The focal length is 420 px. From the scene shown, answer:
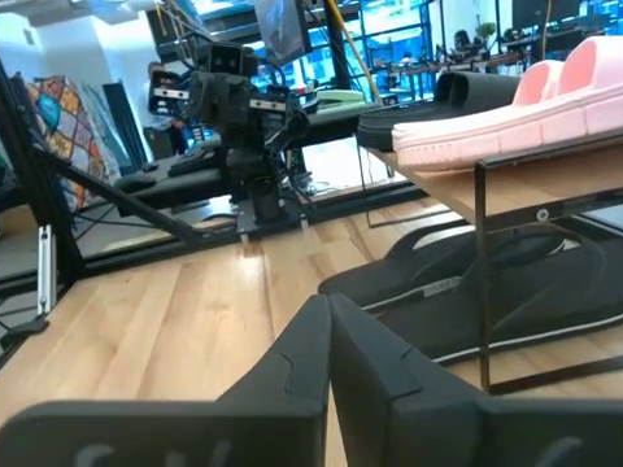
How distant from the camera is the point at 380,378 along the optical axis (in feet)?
0.214

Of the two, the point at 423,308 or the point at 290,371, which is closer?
the point at 290,371

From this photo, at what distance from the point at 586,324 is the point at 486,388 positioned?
0.116 metres

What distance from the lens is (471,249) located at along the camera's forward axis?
0.474 m

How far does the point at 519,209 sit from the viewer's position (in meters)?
0.259

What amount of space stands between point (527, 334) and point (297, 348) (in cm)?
34.7

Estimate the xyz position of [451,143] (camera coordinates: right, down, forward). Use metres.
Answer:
(0.095, -0.062, 0.292)

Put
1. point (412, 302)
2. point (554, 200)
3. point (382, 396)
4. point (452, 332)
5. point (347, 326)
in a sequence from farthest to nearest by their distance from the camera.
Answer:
point (412, 302) > point (452, 332) > point (554, 200) > point (347, 326) > point (382, 396)

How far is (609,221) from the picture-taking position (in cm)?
50.3

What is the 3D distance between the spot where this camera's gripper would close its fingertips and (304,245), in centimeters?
56.2

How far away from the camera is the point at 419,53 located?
4074 millimetres

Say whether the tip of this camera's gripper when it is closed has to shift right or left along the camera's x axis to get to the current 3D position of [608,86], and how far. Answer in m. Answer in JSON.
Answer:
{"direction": "right", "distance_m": 0.171}

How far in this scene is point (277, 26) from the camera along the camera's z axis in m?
1.042

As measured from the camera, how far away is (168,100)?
1.799 feet

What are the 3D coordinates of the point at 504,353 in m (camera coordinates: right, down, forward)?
(0.160, 0.100, 0.354)

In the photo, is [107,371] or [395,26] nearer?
[107,371]

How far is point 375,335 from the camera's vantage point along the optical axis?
8.1cm

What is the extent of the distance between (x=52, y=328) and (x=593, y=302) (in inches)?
25.07

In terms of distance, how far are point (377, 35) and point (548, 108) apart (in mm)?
4205

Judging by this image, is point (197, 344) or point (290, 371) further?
point (197, 344)

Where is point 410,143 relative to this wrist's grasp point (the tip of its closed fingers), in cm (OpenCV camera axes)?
(6.7, -8.6, 20.4)

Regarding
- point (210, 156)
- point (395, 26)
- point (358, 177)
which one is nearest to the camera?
point (358, 177)

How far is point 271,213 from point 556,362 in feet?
1.652

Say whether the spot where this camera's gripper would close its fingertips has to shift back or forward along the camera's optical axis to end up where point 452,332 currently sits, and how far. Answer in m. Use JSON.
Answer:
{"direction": "forward", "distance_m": 0.263}

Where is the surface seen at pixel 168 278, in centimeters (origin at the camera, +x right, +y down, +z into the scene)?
(-22.7, 7.1, 65.5)

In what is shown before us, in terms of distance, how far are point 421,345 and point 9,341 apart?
53.7 centimetres

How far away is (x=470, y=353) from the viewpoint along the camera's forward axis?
0.360 metres
